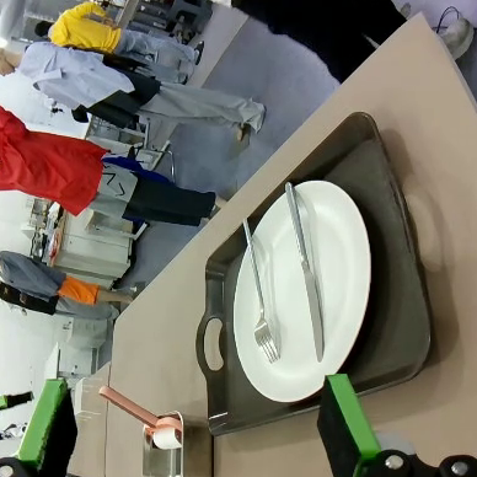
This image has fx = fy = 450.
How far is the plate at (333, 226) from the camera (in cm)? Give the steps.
Physical size ≈ 25.2 cm
Edge pixels: (282, 400), (322, 181)
Apparent size = √((322 - 282)² + (400 - 181)²) = 223 px
Depth = focal length × physical size / apparent size = 450 × 25.2 / 223 = 50.9 cm
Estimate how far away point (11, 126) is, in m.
2.271
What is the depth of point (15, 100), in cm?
452.0
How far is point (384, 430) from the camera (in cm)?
36.7
